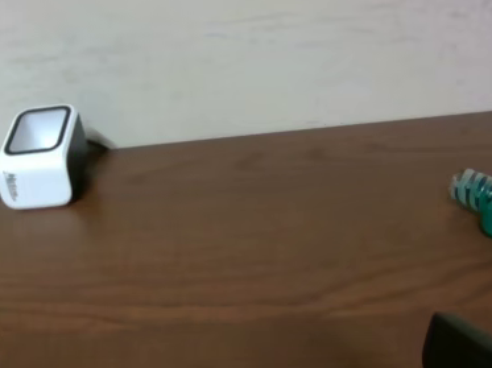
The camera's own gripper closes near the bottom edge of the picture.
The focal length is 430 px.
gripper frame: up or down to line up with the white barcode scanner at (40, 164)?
Down.
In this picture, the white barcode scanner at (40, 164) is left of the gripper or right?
Left.
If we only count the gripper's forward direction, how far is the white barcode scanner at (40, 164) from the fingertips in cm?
37.5 cm.
